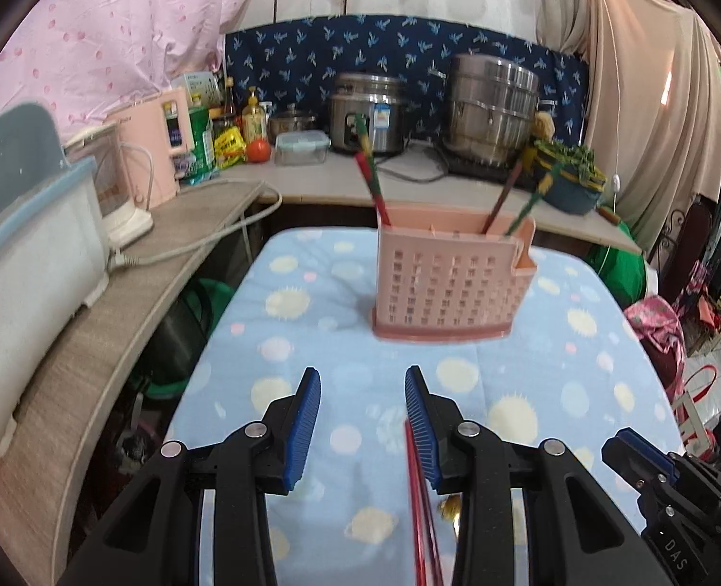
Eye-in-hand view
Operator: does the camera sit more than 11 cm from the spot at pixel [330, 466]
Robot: yes
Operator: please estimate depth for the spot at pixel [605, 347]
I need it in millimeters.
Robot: That's 327 mm.
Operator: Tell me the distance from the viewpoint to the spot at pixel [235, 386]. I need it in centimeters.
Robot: It's about 29.0 cm away.
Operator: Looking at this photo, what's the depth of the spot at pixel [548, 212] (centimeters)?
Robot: Close to 63.2 cm.
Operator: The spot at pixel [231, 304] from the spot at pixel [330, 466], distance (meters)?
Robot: Roughly 0.265 m in a straight line.
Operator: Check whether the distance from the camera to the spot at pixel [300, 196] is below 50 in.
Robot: yes
